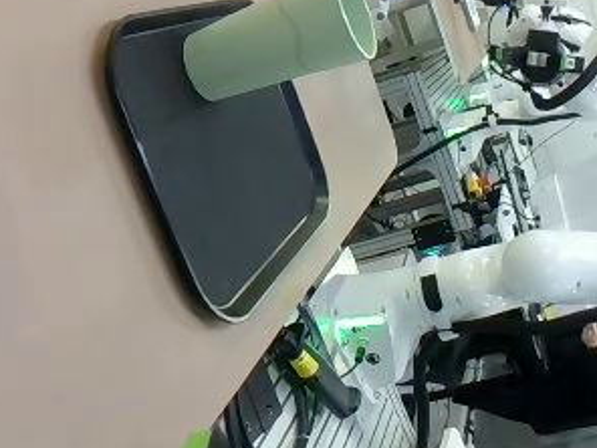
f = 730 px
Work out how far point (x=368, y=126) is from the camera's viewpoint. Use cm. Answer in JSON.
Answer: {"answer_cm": 111.7}
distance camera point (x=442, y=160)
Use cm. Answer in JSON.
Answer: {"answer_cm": 247.0}
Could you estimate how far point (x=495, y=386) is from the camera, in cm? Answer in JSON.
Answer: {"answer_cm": 298.2}
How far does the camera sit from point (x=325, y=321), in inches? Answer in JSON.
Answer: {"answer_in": 43.8}
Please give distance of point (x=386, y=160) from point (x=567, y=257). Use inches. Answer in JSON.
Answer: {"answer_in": 13.3}
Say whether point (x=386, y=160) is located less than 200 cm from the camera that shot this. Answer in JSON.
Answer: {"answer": true}
